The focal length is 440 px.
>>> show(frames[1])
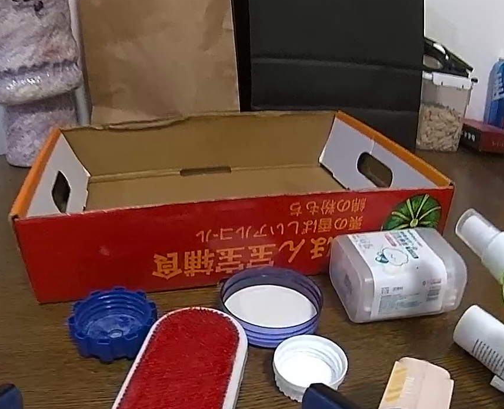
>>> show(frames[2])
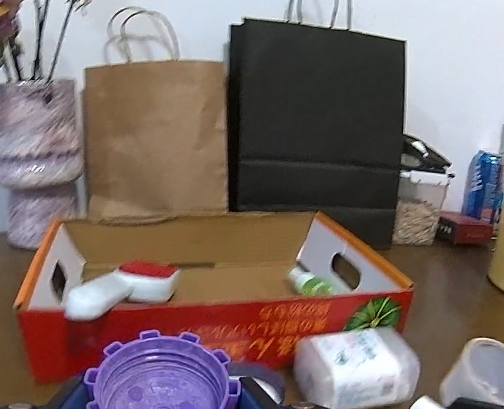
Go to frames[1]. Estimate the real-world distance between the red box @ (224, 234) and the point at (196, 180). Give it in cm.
21.0

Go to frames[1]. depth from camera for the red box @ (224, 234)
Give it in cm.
28.9

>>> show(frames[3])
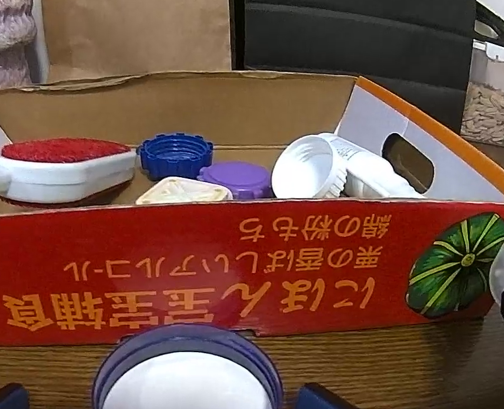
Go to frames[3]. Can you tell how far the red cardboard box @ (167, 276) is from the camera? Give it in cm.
15.7

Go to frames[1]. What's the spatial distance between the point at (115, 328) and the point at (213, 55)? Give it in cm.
42.4

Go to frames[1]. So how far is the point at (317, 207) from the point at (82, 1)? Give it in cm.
45.7

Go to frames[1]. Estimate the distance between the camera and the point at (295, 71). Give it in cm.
55.7

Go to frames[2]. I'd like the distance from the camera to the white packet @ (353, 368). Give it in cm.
29.2

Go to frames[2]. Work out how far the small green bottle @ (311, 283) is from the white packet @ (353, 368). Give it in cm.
16.7

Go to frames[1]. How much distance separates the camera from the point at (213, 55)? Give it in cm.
56.2

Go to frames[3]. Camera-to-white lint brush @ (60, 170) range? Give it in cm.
20.1

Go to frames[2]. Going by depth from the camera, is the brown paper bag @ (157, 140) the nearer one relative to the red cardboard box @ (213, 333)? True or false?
False

